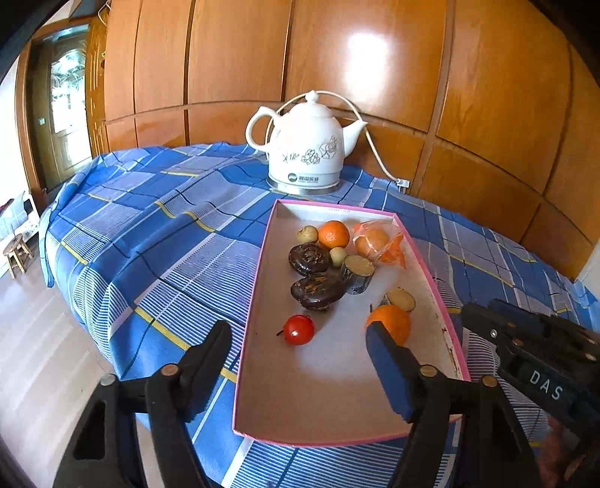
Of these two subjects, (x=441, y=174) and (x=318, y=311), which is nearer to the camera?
(x=318, y=311)

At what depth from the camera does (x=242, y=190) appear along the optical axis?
16.50 inches

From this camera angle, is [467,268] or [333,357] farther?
[467,268]

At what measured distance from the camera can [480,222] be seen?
474 millimetres

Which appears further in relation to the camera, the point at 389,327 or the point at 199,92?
the point at 199,92

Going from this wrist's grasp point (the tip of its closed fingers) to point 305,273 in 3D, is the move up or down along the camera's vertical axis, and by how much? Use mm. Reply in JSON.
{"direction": "up", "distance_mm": 22}

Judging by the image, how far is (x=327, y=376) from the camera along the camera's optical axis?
0.560 ft

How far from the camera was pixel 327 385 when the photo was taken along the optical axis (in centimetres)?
16.5

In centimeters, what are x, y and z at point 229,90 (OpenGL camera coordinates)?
(-20.6, 51.2, -52.6)

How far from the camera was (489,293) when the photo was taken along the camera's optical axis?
0.894 ft

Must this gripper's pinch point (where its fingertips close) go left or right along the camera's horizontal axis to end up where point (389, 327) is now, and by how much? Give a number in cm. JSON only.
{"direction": "right", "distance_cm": 7.4}

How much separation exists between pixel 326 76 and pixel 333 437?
654mm

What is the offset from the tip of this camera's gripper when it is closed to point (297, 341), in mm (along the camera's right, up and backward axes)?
(0, -29, -49)

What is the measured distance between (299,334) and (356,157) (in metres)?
0.51

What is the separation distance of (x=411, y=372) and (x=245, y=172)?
1.608 ft

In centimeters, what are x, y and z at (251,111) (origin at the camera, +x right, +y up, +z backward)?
(-13.6, 43.4, -55.6)

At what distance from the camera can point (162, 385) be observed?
0.197 ft

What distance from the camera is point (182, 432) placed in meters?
0.04

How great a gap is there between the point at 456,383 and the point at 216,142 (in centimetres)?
81.0

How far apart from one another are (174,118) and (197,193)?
1.807 feet

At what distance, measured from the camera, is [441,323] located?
0.20 metres

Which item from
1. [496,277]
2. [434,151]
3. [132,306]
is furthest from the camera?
[434,151]

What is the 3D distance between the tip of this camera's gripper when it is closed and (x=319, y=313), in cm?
9.2

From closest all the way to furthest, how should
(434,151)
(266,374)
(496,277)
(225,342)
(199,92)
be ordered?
(225,342) < (266,374) < (496,277) < (434,151) < (199,92)

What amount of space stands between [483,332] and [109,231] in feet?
1.61

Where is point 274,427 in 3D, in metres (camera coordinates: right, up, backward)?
(-0.017, -0.120, -0.135)

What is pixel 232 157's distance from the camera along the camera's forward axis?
0.58 metres
